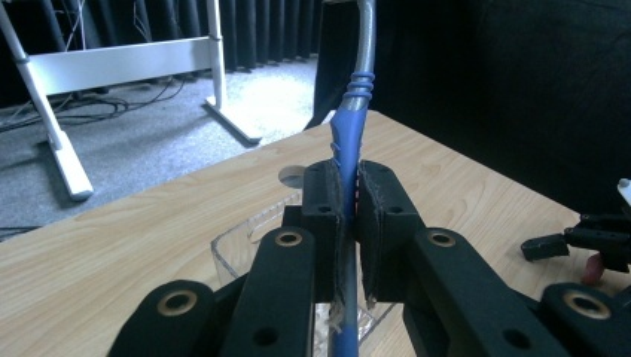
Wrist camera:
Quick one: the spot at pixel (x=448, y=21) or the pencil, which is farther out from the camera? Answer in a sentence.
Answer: No pencil in view, so I can't say.
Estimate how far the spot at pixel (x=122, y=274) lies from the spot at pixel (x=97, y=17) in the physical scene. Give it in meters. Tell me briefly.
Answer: Around 1.78 meters, point to point.
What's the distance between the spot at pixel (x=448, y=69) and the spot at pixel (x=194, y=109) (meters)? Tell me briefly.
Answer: Best guess: 1.30 meters.
